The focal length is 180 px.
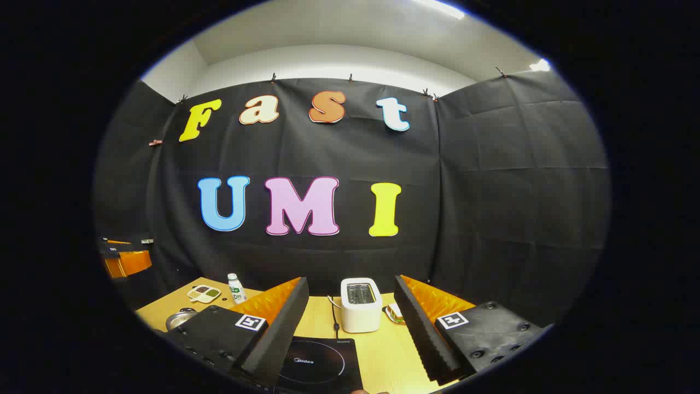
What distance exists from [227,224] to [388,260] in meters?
0.91

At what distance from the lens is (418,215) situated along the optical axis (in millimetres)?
963

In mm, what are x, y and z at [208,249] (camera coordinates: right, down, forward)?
(-808, 307, 706)

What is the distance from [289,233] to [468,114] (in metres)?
1.30

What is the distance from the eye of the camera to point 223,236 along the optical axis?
75.2cm

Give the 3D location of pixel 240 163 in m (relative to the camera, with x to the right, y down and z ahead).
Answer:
(-0.594, -0.230, 0.787)

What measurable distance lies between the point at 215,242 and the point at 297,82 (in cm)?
119.2

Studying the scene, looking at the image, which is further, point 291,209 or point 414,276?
point 414,276

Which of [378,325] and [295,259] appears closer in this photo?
[378,325]

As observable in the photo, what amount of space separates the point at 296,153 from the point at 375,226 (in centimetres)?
59.9

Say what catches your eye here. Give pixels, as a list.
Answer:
- cooktop (320, 363)

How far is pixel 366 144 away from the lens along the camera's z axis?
91.8 centimetres

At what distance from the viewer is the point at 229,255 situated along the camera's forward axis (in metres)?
0.76

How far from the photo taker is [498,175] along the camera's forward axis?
639 mm

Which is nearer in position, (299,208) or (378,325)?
(378,325)

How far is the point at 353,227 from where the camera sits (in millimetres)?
892

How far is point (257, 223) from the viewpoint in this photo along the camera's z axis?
0.81m

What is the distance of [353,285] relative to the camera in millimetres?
587
